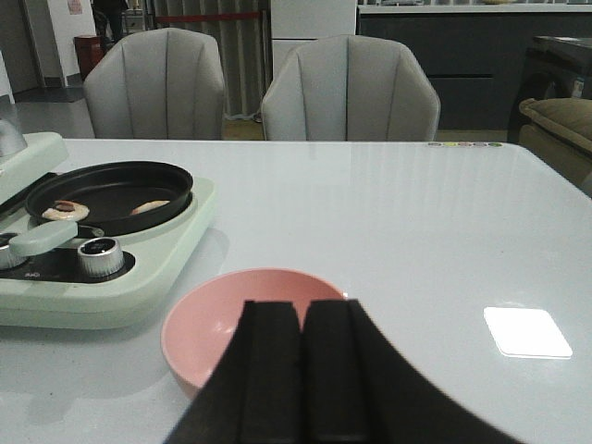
[request] Can you estimate how far the point at (232, 185) is from the point at (249, 419) (metres)?
[reply] 0.647m
[request] What depth would a depth sensor at the camera report for the point at (232, 185) (metres)?
[reply] 0.709m
[request] what depth is the point at (424, 379) at
Report lengths in metres.
[reply] 0.079m
